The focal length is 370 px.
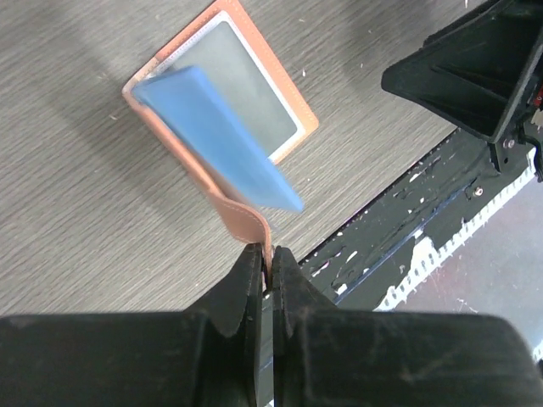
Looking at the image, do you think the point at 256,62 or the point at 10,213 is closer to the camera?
the point at 10,213

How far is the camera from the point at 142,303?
0.257 m

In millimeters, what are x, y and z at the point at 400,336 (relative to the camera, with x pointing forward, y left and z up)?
(33, -12, -12)

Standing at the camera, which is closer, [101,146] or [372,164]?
[101,146]

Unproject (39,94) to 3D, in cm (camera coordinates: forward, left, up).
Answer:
(19.0, 12.1, 5.7)

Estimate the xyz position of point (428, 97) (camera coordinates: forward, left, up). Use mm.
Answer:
(219, -94, 64)

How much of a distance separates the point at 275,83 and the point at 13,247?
0.616 ft

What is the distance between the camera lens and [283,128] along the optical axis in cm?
25.9

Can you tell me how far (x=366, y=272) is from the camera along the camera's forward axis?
0.349 meters

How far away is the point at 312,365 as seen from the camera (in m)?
0.032

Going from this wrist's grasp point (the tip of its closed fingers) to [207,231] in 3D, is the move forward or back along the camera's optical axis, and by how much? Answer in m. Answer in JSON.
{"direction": "forward", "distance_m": 0.112}

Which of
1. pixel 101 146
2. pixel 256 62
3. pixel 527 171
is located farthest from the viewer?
pixel 527 171

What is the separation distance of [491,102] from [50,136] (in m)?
0.240

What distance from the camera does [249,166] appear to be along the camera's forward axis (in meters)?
0.201

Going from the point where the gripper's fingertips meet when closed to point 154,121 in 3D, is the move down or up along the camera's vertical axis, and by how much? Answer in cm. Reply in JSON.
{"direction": "up", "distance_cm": 6.3}

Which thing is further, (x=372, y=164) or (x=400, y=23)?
(x=372, y=164)

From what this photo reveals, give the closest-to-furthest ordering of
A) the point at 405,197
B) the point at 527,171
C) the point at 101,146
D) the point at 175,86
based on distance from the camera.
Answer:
the point at 175,86
the point at 101,146
the point at 405,197
the point at 527,171

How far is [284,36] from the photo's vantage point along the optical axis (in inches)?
9.35

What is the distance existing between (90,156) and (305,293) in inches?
6.78

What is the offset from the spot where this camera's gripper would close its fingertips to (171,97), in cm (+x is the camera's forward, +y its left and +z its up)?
(4.0, 4.8, 7.3)

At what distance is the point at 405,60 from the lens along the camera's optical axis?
216mm

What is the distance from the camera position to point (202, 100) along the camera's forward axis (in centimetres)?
18.9

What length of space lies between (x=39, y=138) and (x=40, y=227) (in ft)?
0.171

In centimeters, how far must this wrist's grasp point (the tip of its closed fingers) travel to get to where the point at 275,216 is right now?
13.3

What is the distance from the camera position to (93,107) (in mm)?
203

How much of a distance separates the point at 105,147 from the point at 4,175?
2.10 inches

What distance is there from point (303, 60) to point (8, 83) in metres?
0.172
